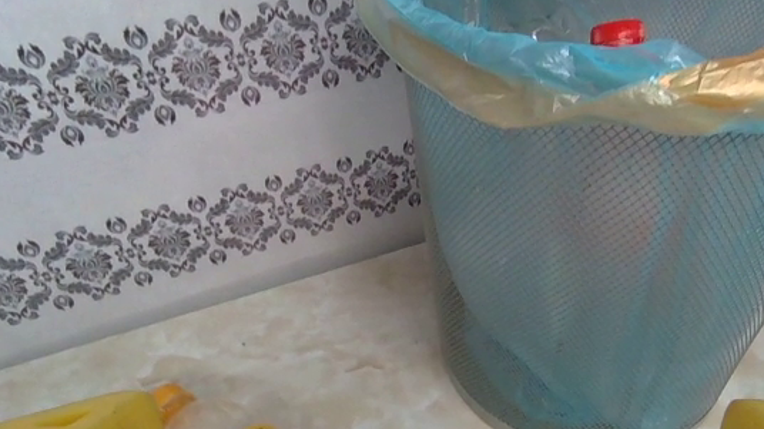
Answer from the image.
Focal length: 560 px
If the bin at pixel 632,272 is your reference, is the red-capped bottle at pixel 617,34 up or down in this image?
up
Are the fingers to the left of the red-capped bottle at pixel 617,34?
yes
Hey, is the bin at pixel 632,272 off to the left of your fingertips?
no
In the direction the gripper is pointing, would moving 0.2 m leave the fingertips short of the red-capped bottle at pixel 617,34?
yes
